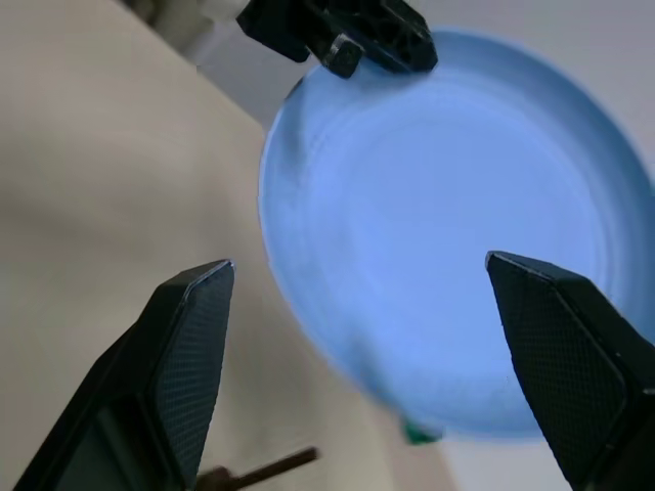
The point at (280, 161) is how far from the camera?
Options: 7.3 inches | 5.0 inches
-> 7.3 inches
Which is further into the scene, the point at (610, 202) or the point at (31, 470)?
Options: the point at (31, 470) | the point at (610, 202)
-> the point at (610, 202)
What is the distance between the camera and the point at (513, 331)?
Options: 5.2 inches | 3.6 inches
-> 3.6 inches
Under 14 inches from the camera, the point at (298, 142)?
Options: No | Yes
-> Yes
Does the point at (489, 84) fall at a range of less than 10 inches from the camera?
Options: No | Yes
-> Yes
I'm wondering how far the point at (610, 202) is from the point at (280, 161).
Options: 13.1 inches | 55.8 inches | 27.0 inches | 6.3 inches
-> 6.3 inches
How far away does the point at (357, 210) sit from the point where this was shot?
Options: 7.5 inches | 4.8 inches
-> 7.5 inches
